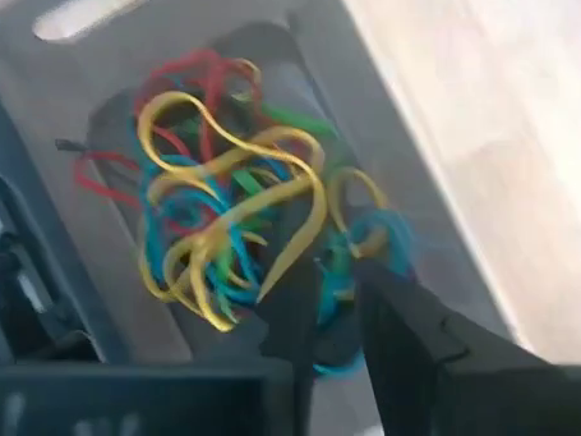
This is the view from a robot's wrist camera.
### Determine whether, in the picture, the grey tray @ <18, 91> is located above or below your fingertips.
Above.

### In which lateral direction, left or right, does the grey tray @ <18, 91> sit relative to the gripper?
Left.

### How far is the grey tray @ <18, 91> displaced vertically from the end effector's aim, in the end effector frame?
Up 36 mm.

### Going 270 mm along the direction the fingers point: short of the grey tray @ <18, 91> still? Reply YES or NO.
NO.

